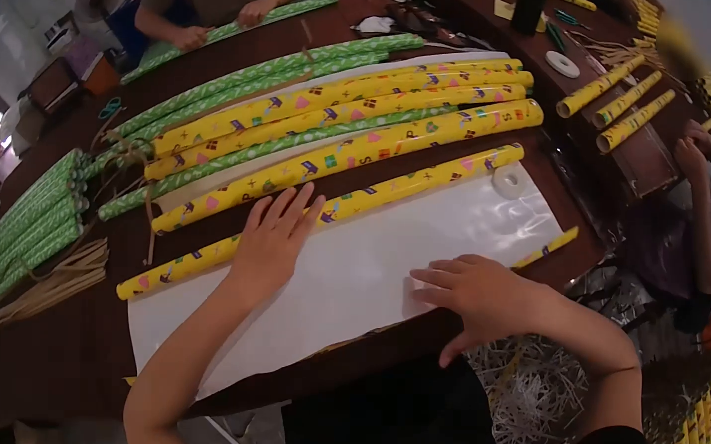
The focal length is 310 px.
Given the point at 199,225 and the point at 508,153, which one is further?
the point at 199,225

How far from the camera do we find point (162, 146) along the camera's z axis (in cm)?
40.7

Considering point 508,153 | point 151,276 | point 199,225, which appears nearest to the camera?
point 151,276

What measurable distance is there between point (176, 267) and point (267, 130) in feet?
0.825

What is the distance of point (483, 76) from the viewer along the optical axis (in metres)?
0.476

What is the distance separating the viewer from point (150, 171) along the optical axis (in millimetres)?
437

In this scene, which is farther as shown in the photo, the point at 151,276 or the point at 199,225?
the point at 199,225

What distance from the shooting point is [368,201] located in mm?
418

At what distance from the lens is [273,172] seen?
42.6 cm

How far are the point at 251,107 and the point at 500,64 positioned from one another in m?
0.480

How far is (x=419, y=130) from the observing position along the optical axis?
0.446 metres

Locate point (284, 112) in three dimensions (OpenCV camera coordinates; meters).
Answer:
(-0.108, -0.171, 0.440)

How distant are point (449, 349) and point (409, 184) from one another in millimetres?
230

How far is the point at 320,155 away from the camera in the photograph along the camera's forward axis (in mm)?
435

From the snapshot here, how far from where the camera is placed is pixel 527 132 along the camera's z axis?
496mm

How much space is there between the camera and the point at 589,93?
0.410 meters

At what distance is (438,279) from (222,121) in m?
0.380

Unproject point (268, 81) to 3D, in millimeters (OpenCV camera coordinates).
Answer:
(-167, -278, 534)

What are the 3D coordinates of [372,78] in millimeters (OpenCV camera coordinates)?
(28, -232, 455)

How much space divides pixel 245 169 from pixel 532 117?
49.6 centimetres

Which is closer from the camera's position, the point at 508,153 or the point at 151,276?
the point at 151,276

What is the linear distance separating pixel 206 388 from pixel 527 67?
78.5 cm

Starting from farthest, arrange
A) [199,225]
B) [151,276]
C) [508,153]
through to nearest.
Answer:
[199,225] → [508,153] → [151,276]
